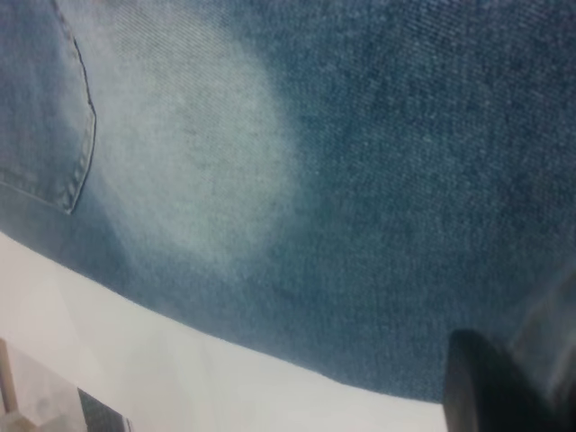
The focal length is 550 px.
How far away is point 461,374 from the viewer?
11.3 cm

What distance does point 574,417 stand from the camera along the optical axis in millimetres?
91

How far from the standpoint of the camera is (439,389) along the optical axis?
15.1 centimetres

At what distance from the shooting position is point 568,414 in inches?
3.62

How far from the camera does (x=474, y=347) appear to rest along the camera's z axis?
11.6 centimetres
